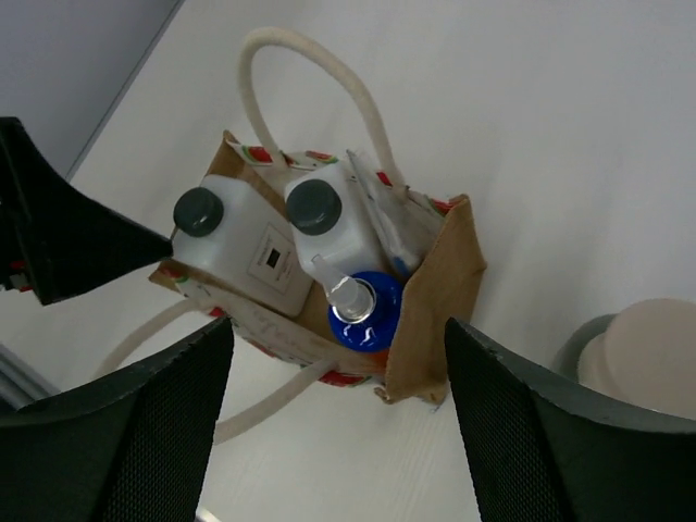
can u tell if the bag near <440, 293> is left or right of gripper Right, no doubt.
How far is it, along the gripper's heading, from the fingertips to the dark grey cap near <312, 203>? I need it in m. The dark grey cap near <312, 203>: 0.126 m.
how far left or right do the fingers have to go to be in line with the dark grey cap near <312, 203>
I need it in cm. That's 1.9 cm left.
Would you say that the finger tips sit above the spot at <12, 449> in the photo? Yes.
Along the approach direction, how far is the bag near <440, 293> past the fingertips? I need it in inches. Around 4.0 in forward.
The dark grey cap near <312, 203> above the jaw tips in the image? Yes.
